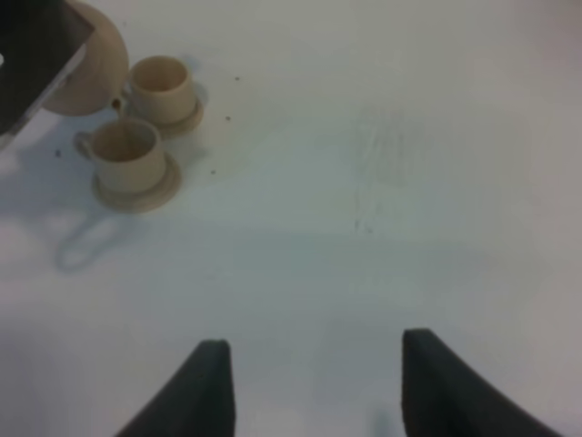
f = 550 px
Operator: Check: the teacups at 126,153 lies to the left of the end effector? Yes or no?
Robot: yes
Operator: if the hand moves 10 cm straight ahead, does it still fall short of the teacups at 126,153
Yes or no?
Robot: yes
